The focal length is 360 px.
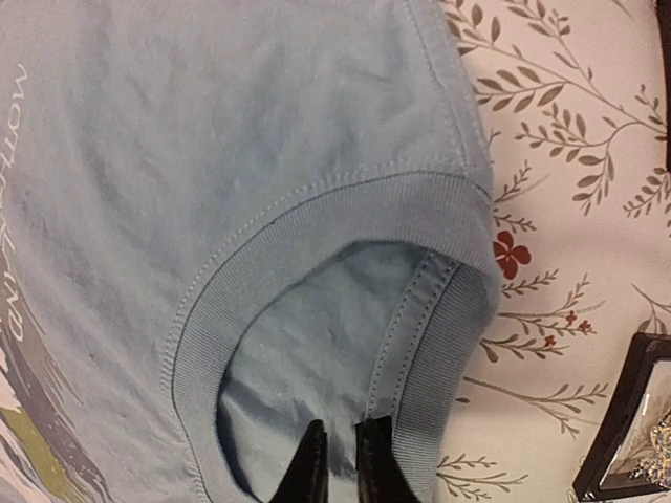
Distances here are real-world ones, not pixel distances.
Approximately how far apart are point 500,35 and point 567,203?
0.189ft

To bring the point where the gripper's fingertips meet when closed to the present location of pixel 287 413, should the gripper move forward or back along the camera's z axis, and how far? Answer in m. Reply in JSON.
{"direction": "forward", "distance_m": 0.019}

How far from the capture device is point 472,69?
9.5 cm

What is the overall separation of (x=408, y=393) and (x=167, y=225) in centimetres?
9.7

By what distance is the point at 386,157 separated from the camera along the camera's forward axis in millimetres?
98

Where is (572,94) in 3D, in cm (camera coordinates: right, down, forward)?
(7.5, -4.9, 8.9)

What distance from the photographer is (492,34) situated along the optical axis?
0.302ft

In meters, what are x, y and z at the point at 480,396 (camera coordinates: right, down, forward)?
(0.047, 0.048, 0.103)

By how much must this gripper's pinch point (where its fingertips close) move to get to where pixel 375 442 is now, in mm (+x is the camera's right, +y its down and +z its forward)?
(8, -6, -17)

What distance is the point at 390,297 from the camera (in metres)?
0.105

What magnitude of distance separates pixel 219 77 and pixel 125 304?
9.0 cm

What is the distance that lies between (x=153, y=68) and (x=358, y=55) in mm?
75

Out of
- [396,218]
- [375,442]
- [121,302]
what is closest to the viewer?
[375,442]

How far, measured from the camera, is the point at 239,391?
11.5 centimetres

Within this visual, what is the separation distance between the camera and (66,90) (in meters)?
0.116

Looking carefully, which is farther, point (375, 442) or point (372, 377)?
point (372, 377)

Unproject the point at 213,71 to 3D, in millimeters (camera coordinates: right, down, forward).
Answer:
(-41, -60, 105)

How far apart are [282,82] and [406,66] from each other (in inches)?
1.52

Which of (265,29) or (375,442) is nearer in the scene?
(375,442)

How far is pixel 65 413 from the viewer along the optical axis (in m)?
0.137

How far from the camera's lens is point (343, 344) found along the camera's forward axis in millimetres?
108

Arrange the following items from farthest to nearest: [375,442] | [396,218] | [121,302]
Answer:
1. [121,302]
2. [396,218]
3. [375,442]

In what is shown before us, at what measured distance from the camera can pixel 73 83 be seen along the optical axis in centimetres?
11.5

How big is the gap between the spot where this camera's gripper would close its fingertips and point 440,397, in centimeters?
3.3

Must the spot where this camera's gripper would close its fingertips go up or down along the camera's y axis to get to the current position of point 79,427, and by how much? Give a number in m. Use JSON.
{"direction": "down", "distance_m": 0.040}

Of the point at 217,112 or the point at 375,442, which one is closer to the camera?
the point at 375,442
